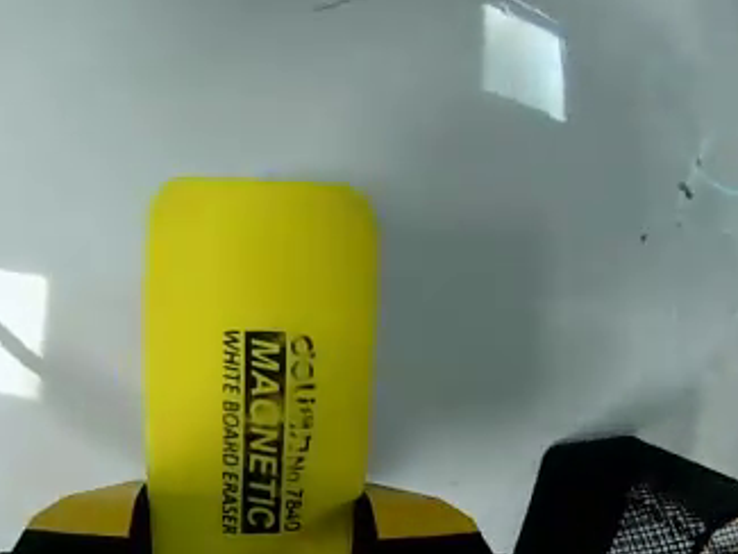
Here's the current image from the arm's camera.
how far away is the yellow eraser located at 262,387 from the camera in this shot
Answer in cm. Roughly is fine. It's roughly 9 cm from the lens.
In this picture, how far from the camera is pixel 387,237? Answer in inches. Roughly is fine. The depth is 7 in.
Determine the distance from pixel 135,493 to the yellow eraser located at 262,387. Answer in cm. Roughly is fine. Somewhere around 3 cm.
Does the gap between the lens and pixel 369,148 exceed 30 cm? no
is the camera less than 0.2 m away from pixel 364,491 yes
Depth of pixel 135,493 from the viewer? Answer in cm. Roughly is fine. 8 cm or so.
